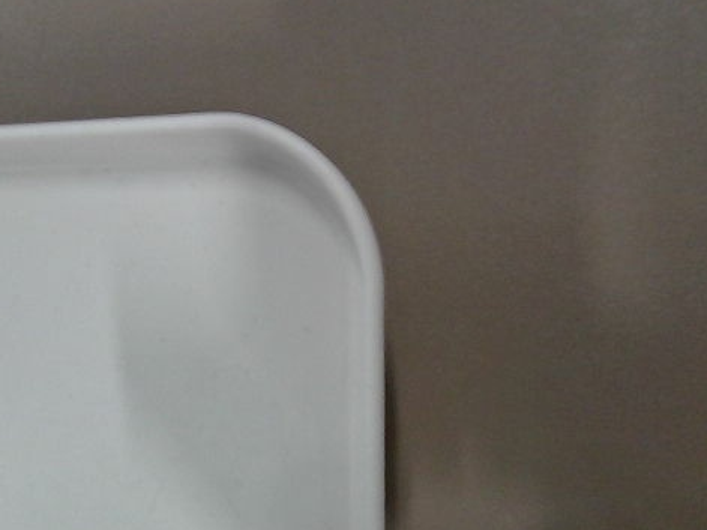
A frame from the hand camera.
So how far away from us is the point at (445,198) in this picture? Round it. Answer in a sentence. -> The point at (445,198) sits about 0.18 meters away.
i need the depth for the point at (425,326)
Round it. Tell me briefly. -> Somewhere near 0.19 meters.
If I drew a straight line from the point at (536,526) to the point at (445,198), how long would it be? Round it. Tell me briefly. -> roughly 0.09 meters
How far off is the point at (314,21) from whoever took this picture? Round it. Tell me briefly. -> Maybe 0.19 meters.
Where along the depth axis is the point at (536,526), counting from the camera? Round it. Tell me briefly. -> About 0.18 meters.
